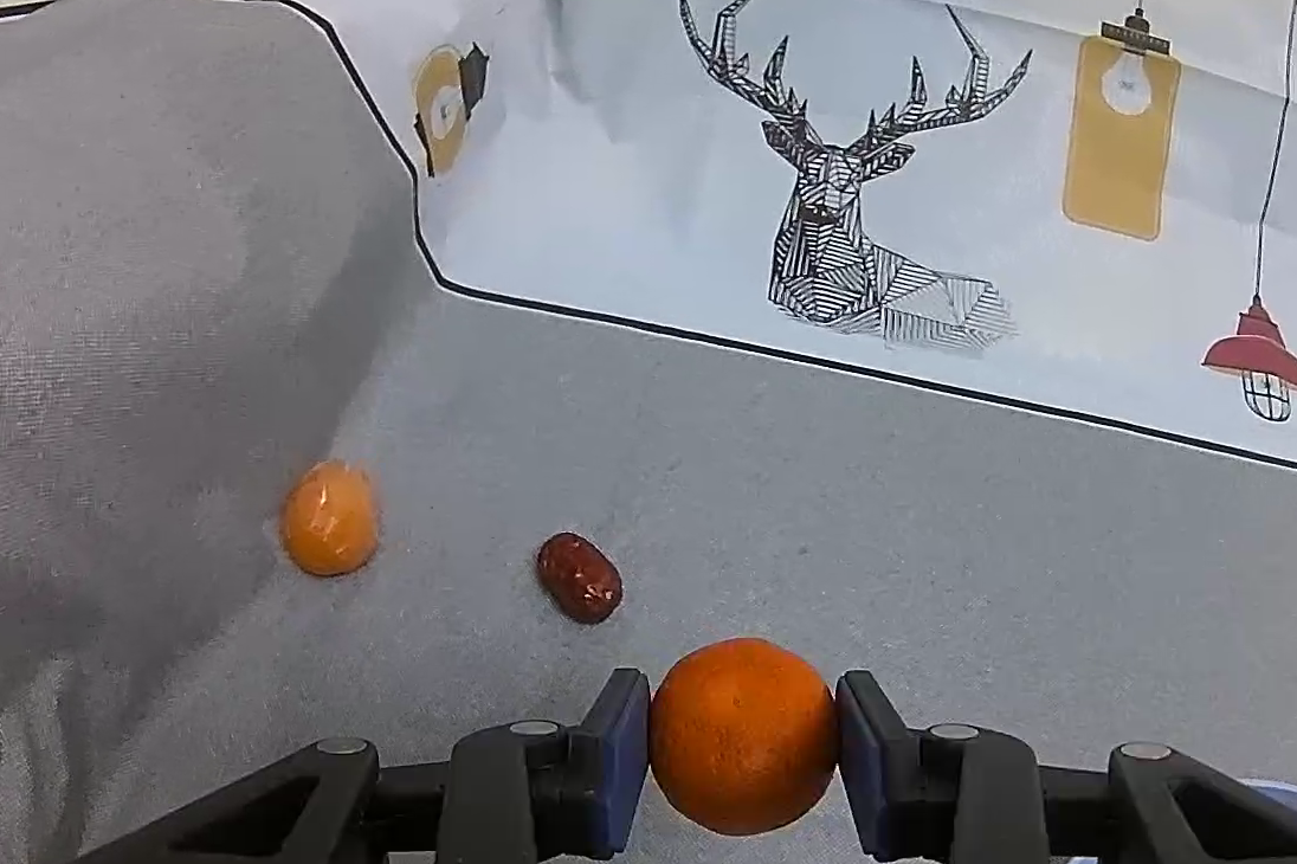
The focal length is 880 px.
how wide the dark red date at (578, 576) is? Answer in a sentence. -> The dark red date at (578, 576) has a width of 33 mm.
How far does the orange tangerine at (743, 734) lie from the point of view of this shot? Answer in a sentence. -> The depth of the orange tangerine at (743, 734) is 137 mm.
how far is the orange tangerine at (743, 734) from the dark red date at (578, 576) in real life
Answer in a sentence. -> Taking depth into account, the dark red date at (578, 576) and the orange tangerine at (743, 734) are 152 mm apart.
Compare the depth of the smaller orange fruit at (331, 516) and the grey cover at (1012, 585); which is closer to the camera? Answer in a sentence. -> Comparing the smaller orange fruit at (331, 516) with the grey cover at (1012, 585), the nearer to the camera is the smaller orange fruit.
